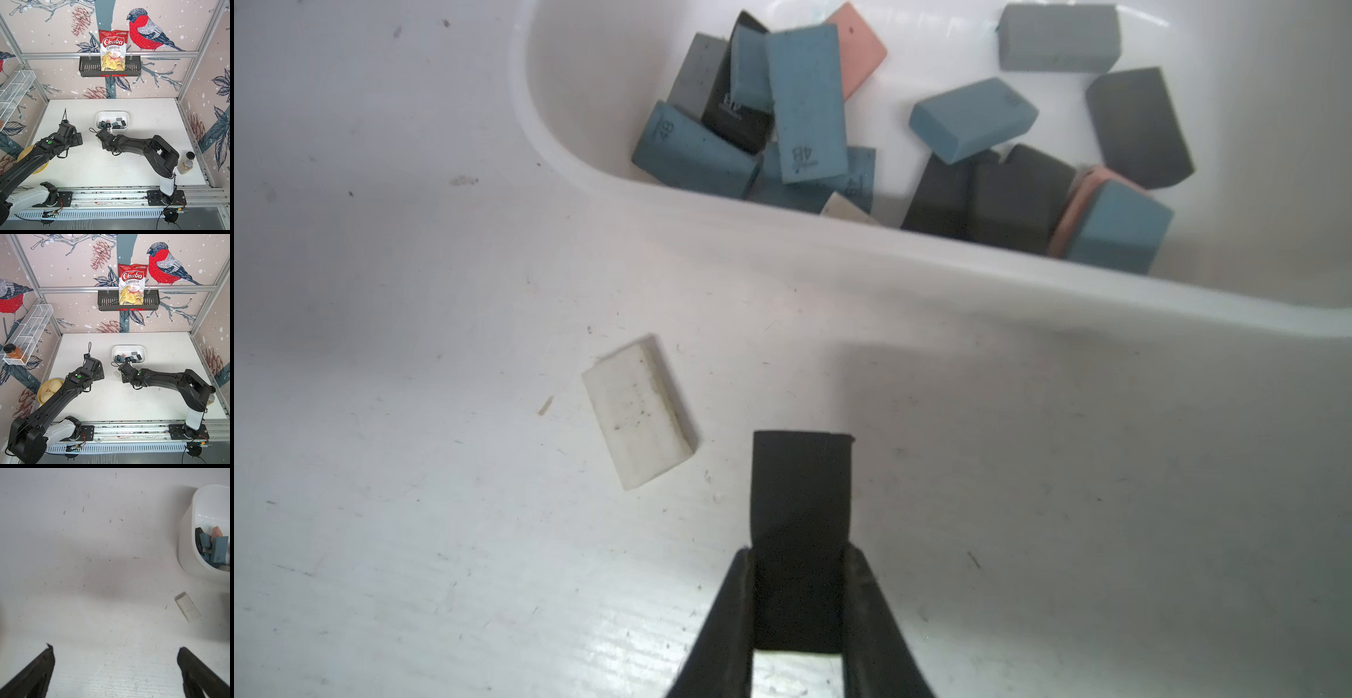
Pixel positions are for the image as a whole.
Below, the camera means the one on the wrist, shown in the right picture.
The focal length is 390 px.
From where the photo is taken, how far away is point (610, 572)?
0.470 feet

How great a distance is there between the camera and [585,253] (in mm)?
168

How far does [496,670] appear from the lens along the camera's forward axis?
0.458 ft

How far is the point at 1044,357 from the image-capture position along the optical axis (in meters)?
0.149

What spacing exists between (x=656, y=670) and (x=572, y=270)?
14.6 cm

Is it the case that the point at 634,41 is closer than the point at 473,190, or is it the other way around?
the point at 634,41

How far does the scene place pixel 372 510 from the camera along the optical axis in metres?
0.153

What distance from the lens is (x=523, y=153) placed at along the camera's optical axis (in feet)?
0.589

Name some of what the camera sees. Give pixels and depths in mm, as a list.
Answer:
- white eraser (639, 411): 143 mm
- black eraser (801, 485): 91 mm

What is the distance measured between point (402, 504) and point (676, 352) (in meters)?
0.120

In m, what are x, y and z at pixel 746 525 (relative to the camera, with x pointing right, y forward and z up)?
(-0.017, 0.144, -0.061)

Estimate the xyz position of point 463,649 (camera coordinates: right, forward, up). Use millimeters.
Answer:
(-120, 141, -102)

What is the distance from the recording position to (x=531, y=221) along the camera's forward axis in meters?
0.172

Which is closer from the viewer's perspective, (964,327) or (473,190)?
(964,327)

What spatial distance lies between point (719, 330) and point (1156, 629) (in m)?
0.179

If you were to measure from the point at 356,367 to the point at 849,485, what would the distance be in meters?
0.211

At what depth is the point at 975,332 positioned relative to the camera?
0.152 metres
